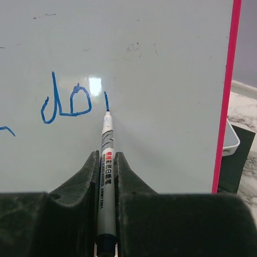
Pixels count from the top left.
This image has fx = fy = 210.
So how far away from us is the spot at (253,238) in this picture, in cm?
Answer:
about 3.1 cm
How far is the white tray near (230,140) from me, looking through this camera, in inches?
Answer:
about 11.7 in
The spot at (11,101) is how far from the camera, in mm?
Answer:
about 200 mm
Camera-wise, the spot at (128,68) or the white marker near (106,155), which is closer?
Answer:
the white marker near (106,155)
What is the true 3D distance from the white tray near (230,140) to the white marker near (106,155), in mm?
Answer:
about 220 mm
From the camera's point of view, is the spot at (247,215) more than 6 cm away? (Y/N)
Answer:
N
